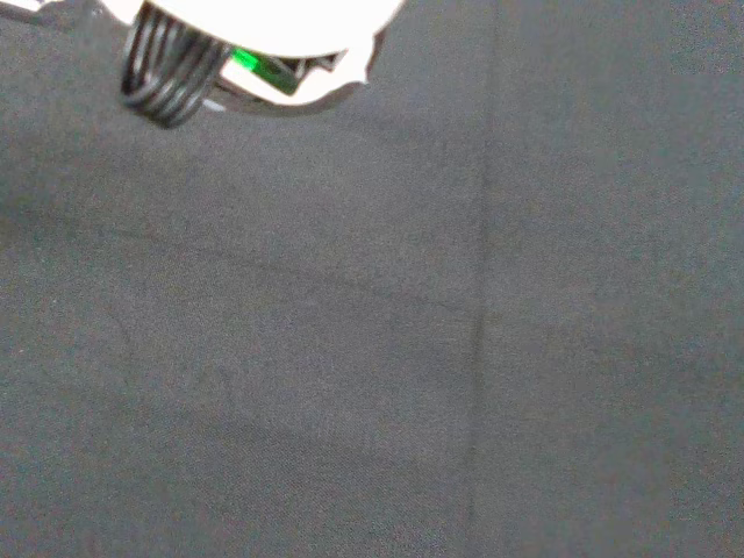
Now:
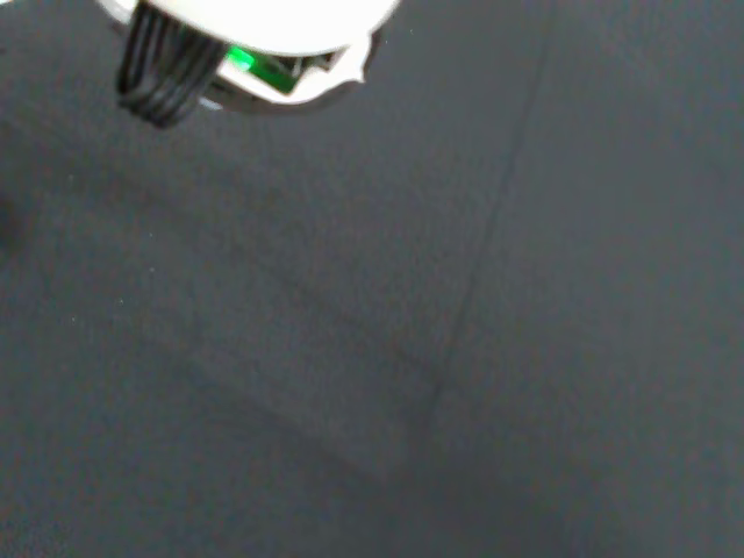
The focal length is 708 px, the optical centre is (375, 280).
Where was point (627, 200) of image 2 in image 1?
[662, 30]
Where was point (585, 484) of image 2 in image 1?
[723, 385]
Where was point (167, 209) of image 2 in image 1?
[58, 223]
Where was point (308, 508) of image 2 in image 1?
[343, 532]
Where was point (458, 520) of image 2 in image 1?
[559, 484]
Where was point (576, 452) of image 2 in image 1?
[697, 349]
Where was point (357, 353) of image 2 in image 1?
[357, 318]
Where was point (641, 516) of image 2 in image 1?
out of view
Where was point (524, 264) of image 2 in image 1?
[551, 144]
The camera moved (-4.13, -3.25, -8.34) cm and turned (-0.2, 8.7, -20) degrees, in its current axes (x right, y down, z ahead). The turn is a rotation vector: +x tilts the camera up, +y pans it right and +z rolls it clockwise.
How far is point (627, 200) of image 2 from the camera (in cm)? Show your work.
In image 1: (662, 30)
Lens distortion: small
Without the rotation = (662, 30) rotated by (0.2, -8.7, 20) degrees = (609, 130)
Parallax in y = 130 - 200 = -70 px
Pixels from centre = 130 - 280 = -150 px
Depth = (focal length × move down - pixels from centre × move ahead) / parallax = (708 × (-3.25) - (-150) × (-8.34)) / (-70) = (-2301 - 1251) / (-70) = -3552 / (-70) = 50.7 cm
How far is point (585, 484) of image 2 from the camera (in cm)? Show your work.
In image 1: (723, 385)
Lens distortion: small
Without the rotation = (723, 385) rotated by (0.2, -8.7, 20) degrees = (548, 465)
Parallax in x = 548 - 585 = -37 px
Pixels from centre = 548 - 375 = 173 px
Depth = (focal length × move right - pixels from centre × move ahead) / parallax = (708 × (-4.13) - 173 × (-8.34)) / (-37) = (-2924.04 - (-1442.82)) / (-37) = -1481.22 / (-37) = 40.0 cm
